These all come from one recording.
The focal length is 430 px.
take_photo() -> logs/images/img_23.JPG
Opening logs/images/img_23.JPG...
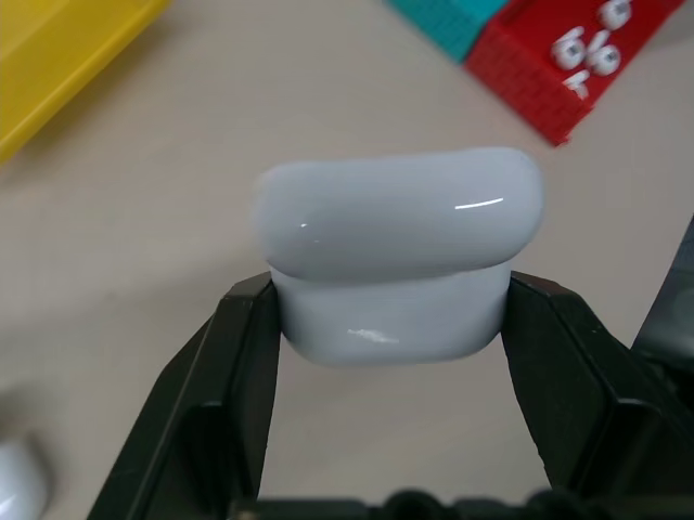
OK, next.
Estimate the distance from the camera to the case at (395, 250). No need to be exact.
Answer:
74 mm
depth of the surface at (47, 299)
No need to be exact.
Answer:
179 mm
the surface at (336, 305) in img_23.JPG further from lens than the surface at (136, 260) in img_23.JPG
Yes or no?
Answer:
No
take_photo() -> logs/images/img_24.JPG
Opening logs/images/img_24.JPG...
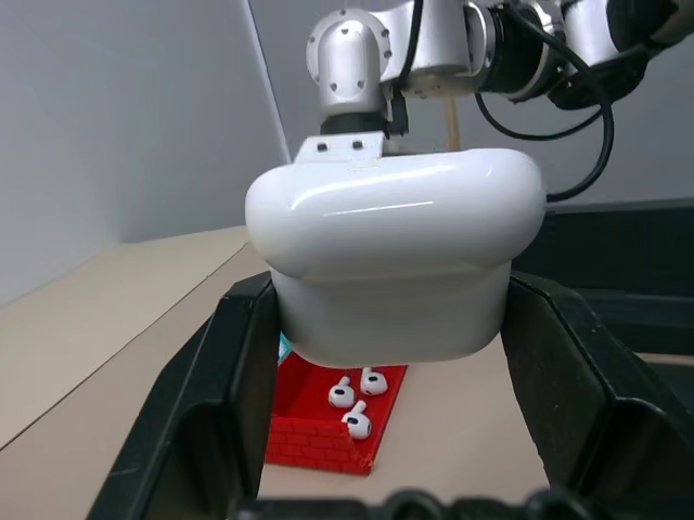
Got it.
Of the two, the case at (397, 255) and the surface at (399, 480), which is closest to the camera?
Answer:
The case at (397, 255)
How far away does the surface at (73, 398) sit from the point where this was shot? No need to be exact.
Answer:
348 mm
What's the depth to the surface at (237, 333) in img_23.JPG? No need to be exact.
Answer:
73 mm
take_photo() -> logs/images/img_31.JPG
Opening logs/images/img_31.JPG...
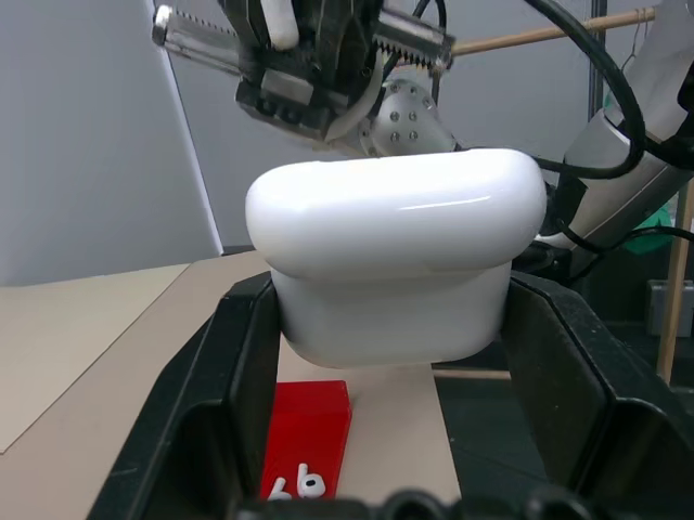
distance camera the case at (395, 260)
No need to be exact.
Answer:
74 mm
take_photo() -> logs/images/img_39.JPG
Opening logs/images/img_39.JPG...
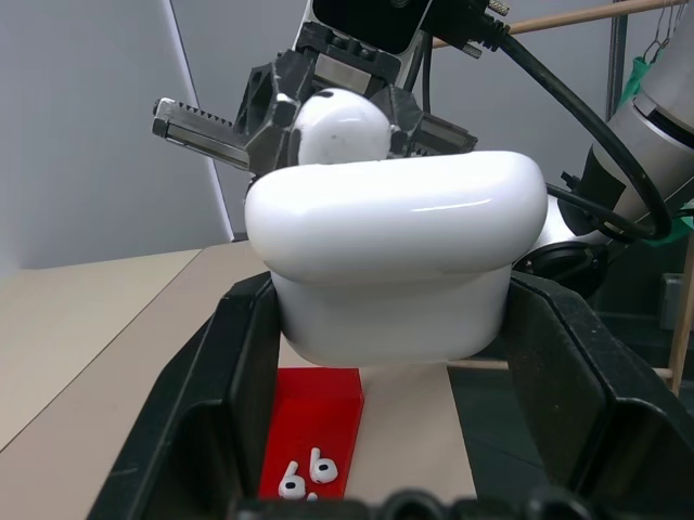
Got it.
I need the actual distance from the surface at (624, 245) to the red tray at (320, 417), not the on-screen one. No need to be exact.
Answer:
248 mm
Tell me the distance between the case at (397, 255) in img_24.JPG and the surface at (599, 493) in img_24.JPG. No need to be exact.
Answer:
48 mm
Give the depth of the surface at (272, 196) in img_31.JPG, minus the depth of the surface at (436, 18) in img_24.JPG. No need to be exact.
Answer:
-187 mm
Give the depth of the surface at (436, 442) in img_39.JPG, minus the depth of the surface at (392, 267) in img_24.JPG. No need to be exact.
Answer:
216 mm
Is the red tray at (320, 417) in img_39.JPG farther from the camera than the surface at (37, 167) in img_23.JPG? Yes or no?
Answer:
Yes
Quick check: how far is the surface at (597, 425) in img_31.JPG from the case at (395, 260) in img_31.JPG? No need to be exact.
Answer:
39 mm
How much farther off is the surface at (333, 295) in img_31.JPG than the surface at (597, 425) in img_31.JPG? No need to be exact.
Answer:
26 mm
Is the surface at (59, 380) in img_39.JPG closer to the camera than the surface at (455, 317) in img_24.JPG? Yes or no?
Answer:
No
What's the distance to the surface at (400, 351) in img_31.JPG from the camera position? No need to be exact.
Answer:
94 mm
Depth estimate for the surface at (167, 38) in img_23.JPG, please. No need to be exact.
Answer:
215 mm
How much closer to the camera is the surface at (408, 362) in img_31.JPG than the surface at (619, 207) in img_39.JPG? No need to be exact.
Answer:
172 mm
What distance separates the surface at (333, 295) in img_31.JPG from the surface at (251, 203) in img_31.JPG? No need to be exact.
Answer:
25 mm
